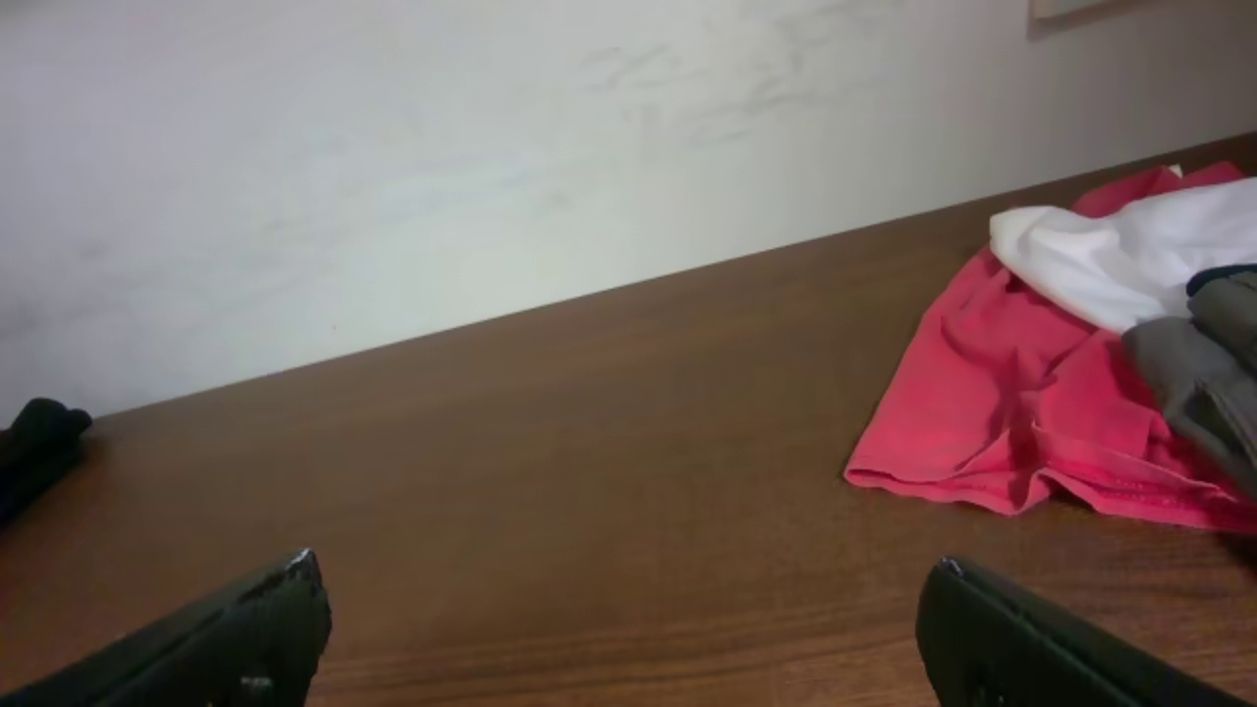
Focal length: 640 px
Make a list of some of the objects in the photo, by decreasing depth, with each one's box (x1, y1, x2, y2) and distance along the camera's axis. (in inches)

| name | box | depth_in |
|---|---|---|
| black cloth | [0, 399, 92, 526] | 24.1 |
| white cloth | [990, 179, 1257, 332] | 15.3 |
| red cloth | [845, 165, 1257, 534] | 13.8 |
| gray cloth | [1188, 273, 1257, 371] | 12.0 |
| gray cloth | [1123, 318, 1257, 499] | 11.1 |

